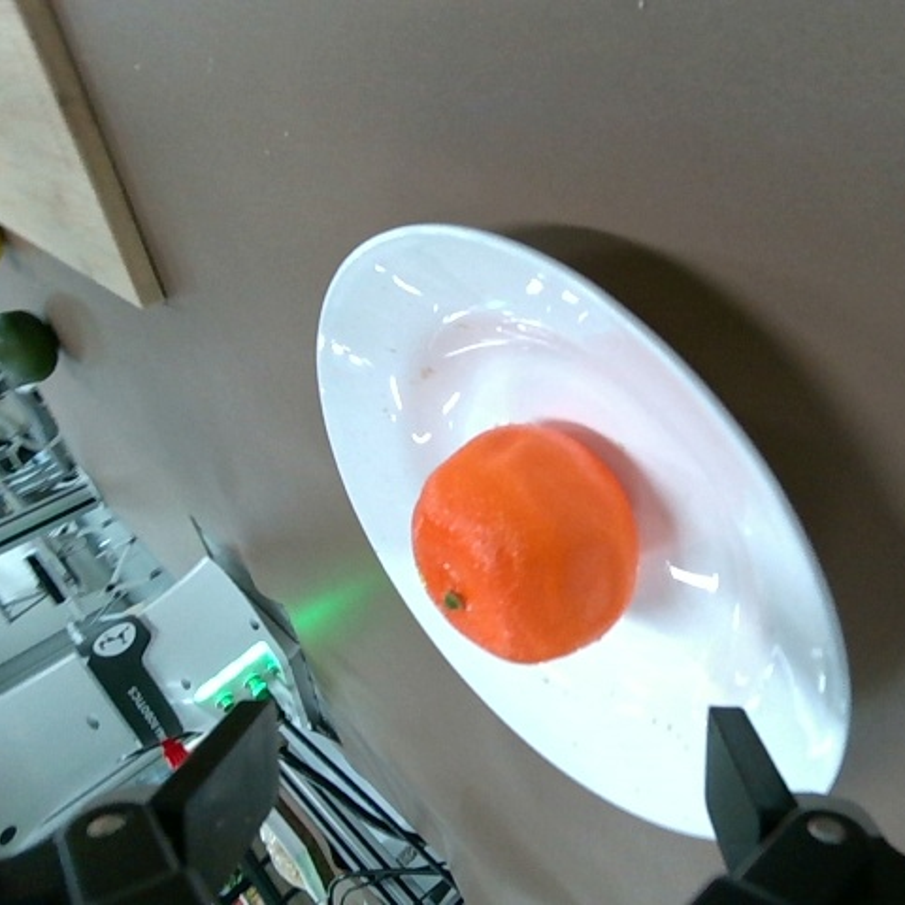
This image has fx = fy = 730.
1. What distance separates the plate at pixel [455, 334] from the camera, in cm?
23.1 centimetres
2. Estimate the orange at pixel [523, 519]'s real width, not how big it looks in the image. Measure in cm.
6.7 centimetres
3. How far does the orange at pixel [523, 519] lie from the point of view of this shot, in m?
0.201 metres
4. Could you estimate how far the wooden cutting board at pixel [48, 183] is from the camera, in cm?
49.0 centimetres
